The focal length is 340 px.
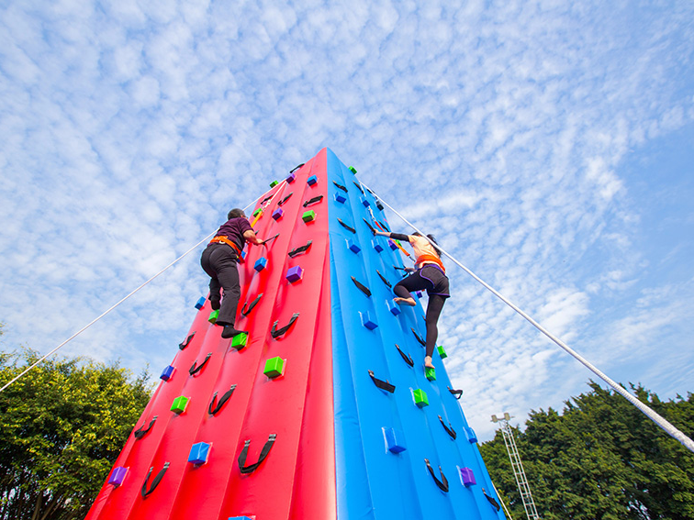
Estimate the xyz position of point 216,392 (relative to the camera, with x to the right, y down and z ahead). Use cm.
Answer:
(-97, 98, 248)

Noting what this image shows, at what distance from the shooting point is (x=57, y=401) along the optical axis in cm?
901

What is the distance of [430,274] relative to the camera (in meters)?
3.41

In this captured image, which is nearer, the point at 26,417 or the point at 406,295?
the point at 406,295

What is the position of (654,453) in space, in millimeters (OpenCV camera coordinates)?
(15354, 9687, 17567)

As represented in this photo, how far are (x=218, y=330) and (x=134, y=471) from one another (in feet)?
4.23

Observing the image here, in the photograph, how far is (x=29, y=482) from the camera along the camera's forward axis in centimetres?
864

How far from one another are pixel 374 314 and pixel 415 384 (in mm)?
657

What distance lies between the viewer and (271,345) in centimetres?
239

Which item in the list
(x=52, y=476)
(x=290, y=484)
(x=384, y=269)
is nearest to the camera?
(x=290, y=484)

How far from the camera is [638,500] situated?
16.4 metres

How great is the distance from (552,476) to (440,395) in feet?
67.1

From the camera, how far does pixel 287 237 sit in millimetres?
3410

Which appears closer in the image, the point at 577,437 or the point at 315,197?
the point at 315,197

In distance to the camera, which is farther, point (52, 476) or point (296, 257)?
point (52, 476)

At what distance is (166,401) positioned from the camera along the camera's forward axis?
3251 millimetres

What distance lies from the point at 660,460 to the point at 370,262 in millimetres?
22327

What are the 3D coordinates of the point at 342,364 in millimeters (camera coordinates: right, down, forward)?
(-27, 618, 2012)

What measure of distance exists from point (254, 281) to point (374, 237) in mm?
1609

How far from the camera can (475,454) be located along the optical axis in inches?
129

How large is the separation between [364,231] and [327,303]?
1661 mm

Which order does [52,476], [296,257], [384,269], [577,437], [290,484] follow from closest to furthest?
[290,484] → [296,257] → [384,269] → [52,476] → [577,437]

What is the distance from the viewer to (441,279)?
11.3ft
